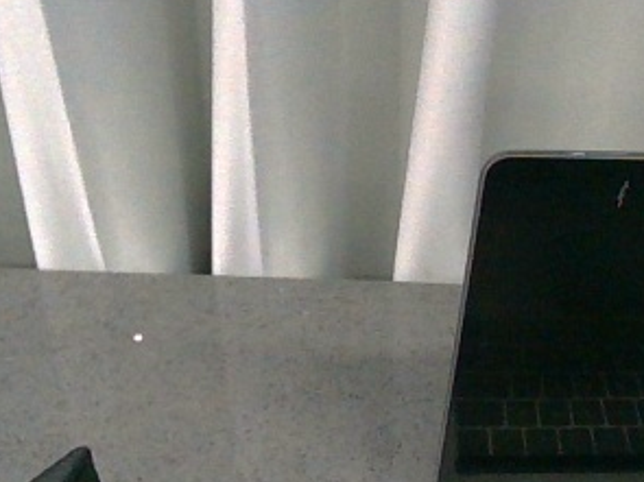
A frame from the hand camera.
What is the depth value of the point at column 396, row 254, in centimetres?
I'd say 63.4 cm.
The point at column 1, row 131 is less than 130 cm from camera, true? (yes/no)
yes
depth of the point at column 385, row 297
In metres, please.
Maybe 0.616 m.
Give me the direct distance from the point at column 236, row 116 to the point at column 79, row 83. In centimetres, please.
Somewhere around 9.7 cm.
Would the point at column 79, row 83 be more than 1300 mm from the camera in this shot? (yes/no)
no
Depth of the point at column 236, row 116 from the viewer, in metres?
Maybe 0.559 m.
